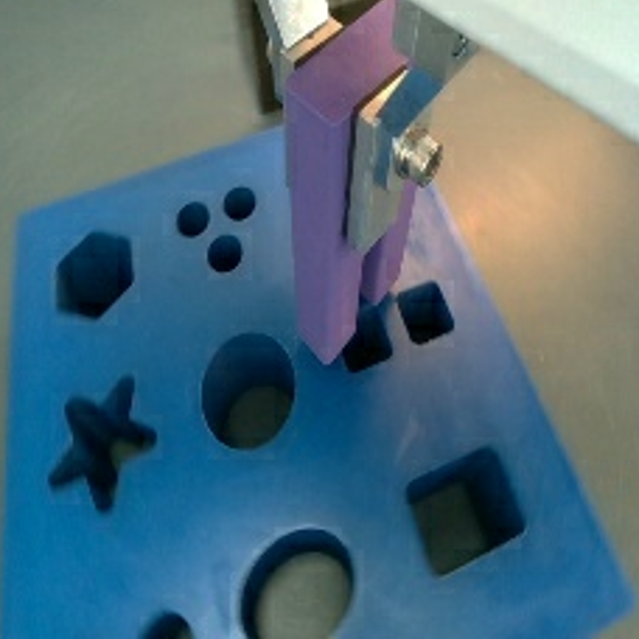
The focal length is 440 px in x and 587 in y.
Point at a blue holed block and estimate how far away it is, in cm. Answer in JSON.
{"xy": [424, 461], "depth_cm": 18.4}
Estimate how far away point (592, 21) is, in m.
0.062
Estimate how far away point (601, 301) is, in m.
0.270
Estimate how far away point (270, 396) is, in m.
0.245
